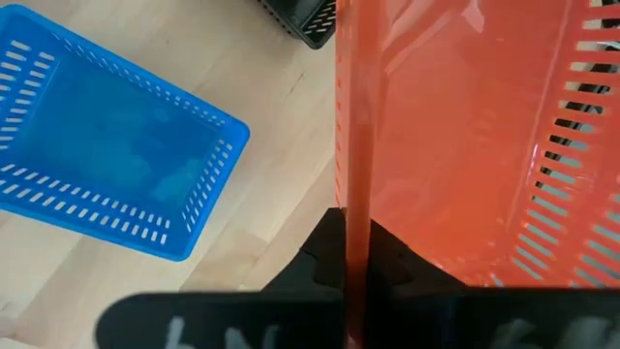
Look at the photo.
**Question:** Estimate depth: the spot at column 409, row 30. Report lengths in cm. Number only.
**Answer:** 17

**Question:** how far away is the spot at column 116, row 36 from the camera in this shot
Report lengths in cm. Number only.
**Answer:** 23

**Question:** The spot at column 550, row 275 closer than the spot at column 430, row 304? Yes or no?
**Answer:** No

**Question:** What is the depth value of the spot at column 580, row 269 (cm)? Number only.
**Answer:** 17

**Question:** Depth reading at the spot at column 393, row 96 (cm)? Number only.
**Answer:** 18

